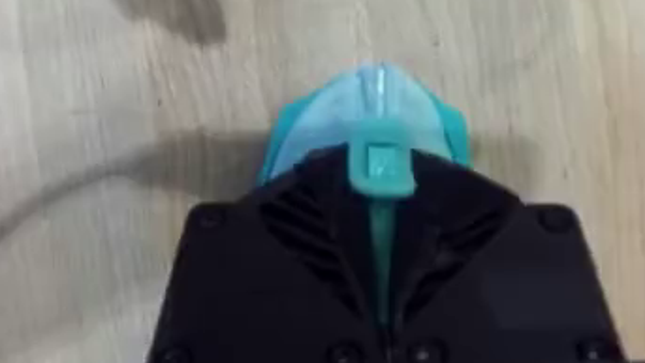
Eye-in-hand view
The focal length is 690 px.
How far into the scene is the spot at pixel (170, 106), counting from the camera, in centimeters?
28.1 centimeters
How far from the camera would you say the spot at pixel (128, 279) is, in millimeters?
286 millimeters
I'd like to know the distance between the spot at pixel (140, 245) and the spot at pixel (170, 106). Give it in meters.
0.057 meters
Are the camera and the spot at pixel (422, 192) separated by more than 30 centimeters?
No
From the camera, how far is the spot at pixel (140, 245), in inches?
11.2 inches
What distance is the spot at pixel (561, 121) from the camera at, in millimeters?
294 millimeters
